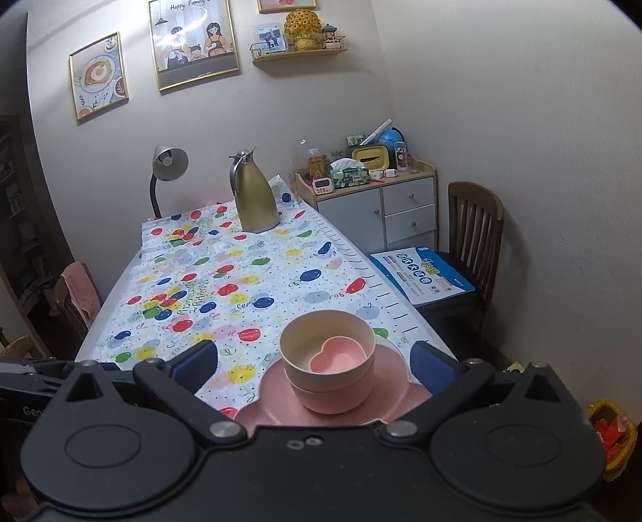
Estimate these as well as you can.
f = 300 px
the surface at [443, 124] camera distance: 42 inches
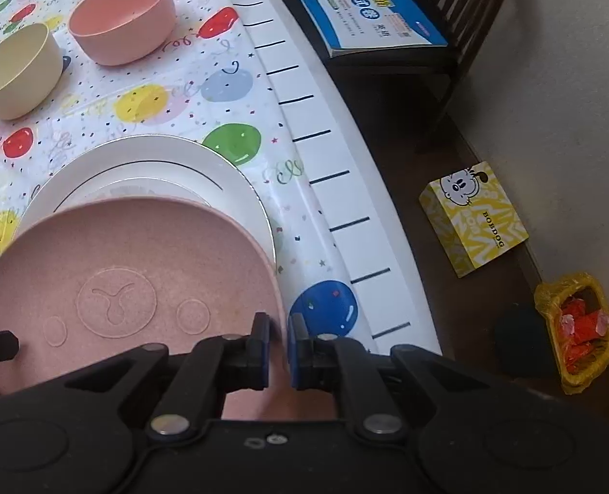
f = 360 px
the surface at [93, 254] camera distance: 7 inches
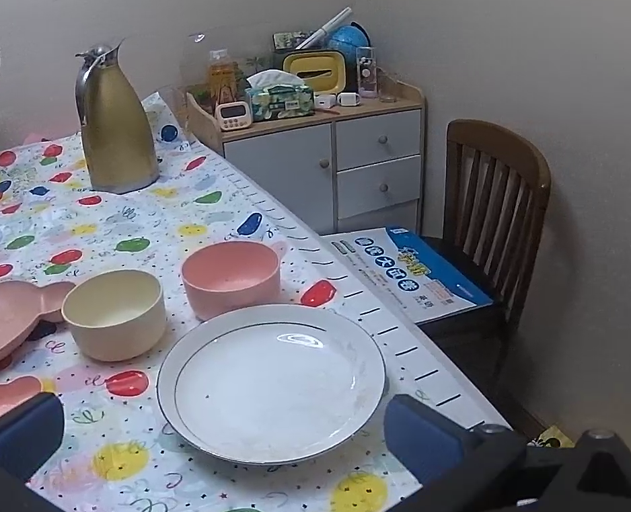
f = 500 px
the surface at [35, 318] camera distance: 20 inches
